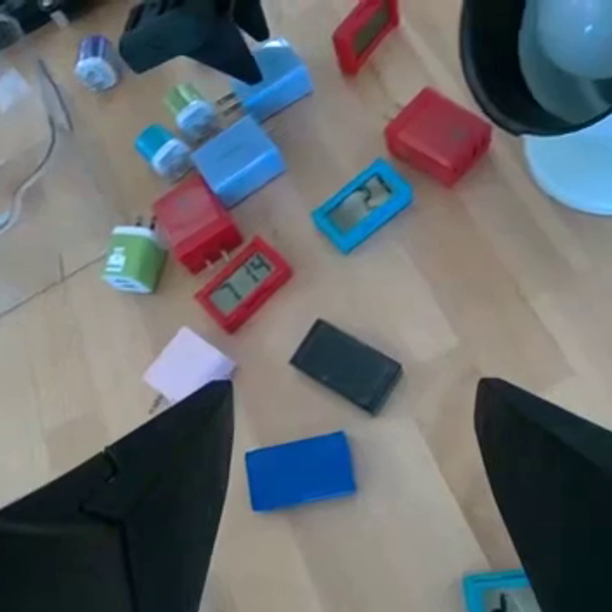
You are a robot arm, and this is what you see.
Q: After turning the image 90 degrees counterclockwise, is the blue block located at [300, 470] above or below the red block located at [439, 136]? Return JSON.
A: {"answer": "below"}
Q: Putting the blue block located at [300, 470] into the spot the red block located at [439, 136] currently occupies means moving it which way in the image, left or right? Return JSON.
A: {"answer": "right"}
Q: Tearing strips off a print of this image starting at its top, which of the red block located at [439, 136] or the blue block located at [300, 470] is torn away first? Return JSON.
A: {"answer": "the red block"}
